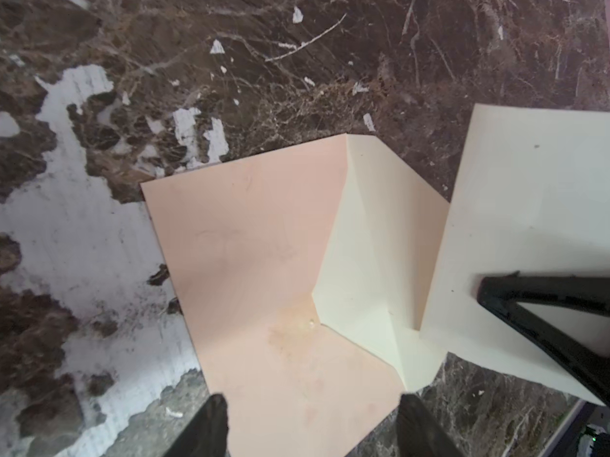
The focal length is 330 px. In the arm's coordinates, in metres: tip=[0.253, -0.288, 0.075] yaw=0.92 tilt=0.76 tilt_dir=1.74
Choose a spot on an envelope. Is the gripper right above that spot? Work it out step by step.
Envelope: pixel (260, 288)
Where the gripper would land: (227, 353)
Offset right in the image ~ 0.016 m
Offset up in the image ~ 0.026 m
Image right, in the arm's axes = (cos(yaw), sin(yaw)) = (cos(0.92), sin(0.92)) = (0.606, 0.796)
Image up, in the arm's axes = (-sin(yaw), cos(yaw)) = (-0.796, 0.606)
Move = offset right * image right + offset up * image up = 0.016 * (0.606, 0.796) + 0.026 * (-0.796, 0.606) = (-0.011, 0.028) m
Target = tip + move = (0.253, -0.288) + (-0.011, 0.028) = (0.242, -0.260) m
Distance to move = sqrt((-0.011)**2 + 0.028**2) = 0.030 m
Lined up (within 0.02 m)? 0.030 >= 0.02, so no
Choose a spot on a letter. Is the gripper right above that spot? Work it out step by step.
Letter: pixel (590, 216)
Where the gripper would land: (227, 353)
Offset right in the image ~ 0.107 m
Offset up in the image ~ 0.055 m
Image right, in the arm's axes = (cos(yaw), sin(yaw)) = (cos(0.92), sin(0.92)) = (0.606, 0.796)
Image up, in the arm's axes = (-sin(yaw), cos(yaw)) = (-0.796, 0.606)
Move = offset right * image right + offset up * image up = 0.107 * (0.606, 0.796) + 0.055 * (-0.796, 0.606) = (0.021, 0.119) m
Target = tip + move = (0.253, -0.288) + (0.021, 0.119) = (0.274, -0.169) m
Distance to move = sqrt(0.021**2 + 0.119**2) = 0.121 m
Lined up (within 0.02 m)? 0.121 >= 0.02, so no
